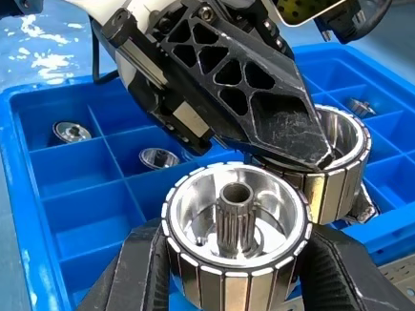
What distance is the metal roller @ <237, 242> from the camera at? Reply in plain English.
In this image, the depth of the metal roller @ <237, 242> is roughly 9.0 centimetres.
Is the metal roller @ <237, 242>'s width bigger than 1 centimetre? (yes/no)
Yes.
